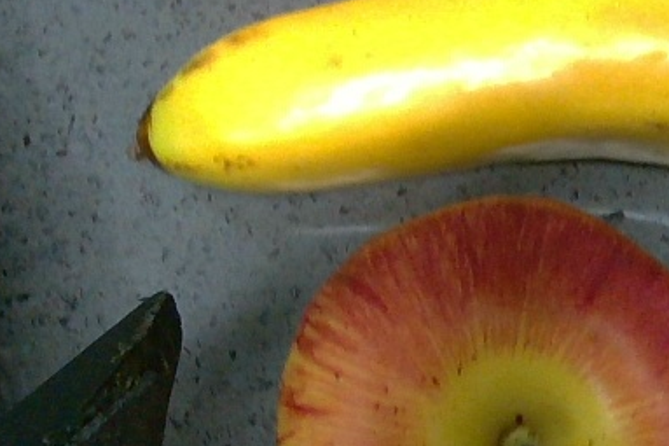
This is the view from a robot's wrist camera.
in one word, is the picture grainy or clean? grainy
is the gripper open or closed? can't tell for sure, only one dark finger-like tip shows
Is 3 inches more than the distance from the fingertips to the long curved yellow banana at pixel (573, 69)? Yep.
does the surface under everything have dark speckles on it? yes, it's grey with dark speckles.
